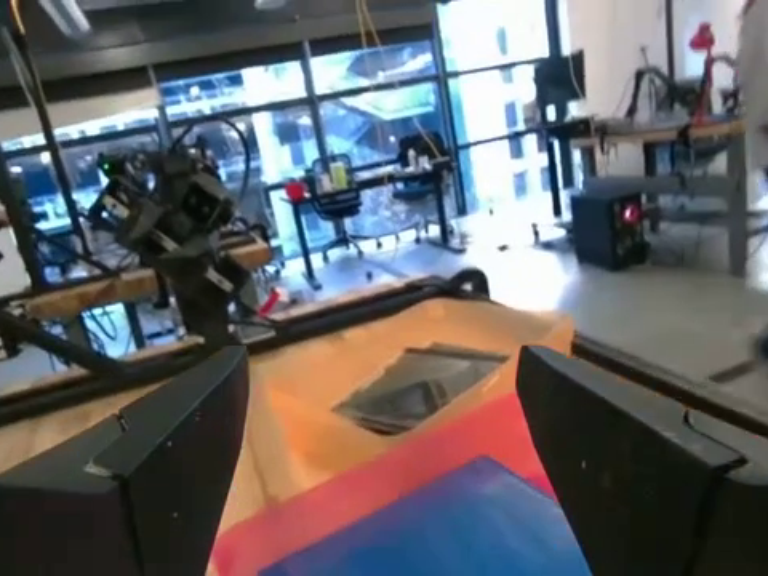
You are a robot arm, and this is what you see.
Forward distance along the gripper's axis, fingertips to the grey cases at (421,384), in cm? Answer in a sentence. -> The grey cases at (421,384) lies ahead of the gripper tips, along the gripper axis, by 31.8 cm.
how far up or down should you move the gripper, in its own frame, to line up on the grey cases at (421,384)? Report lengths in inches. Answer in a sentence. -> For the arm to point straight at the grey cases at (421,384), its up/down shift in the tool frame is 7.6 in down.
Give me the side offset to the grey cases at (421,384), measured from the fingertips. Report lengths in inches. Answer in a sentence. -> Centering the tool tip on the grey cases at (421,384) calls for a sideways translation of 2.3 in right.
